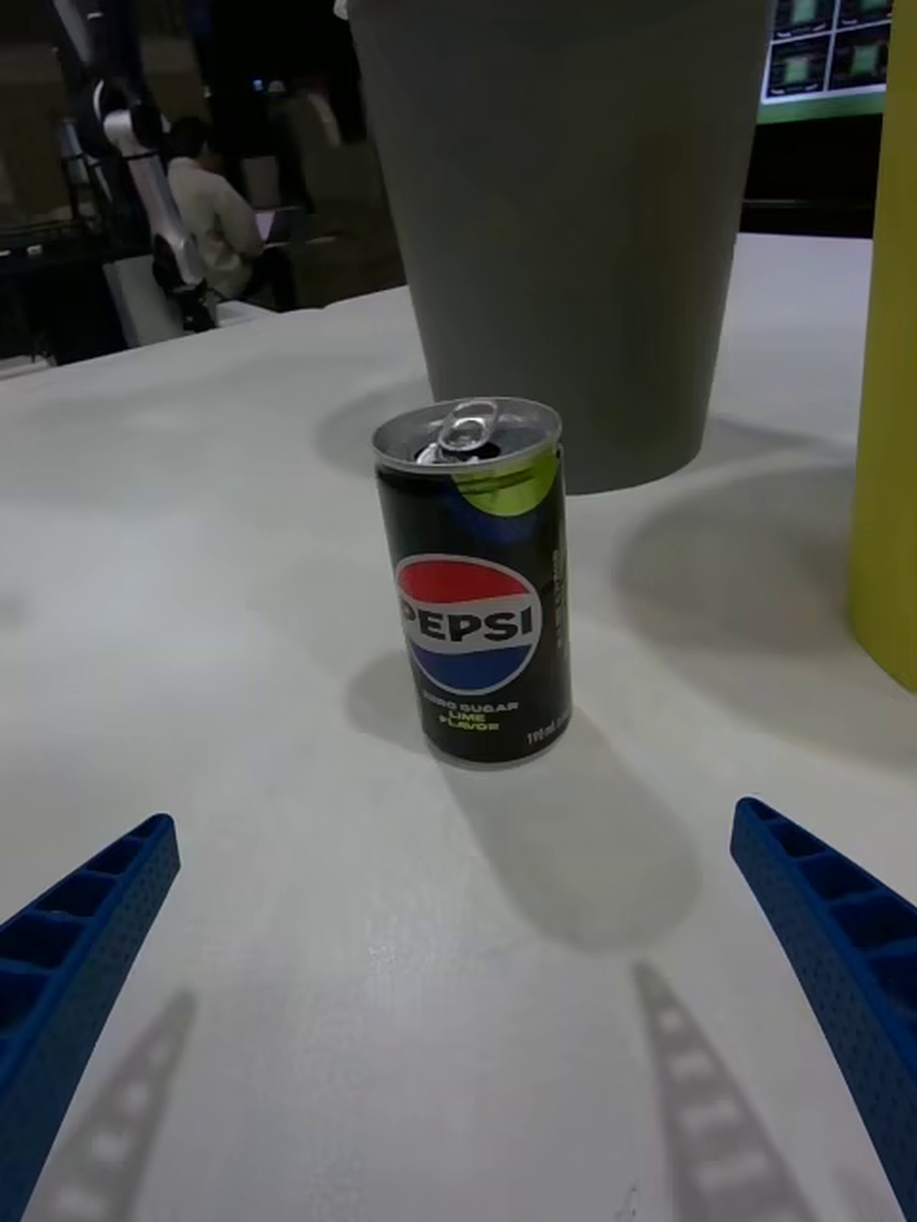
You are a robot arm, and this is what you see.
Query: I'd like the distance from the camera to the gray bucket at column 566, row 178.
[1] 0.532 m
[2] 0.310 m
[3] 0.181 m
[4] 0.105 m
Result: [2]
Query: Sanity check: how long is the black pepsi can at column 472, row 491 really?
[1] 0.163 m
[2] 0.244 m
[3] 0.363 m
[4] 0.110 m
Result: [4]
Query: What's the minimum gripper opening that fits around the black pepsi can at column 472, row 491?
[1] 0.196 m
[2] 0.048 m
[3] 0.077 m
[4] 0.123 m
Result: [2]
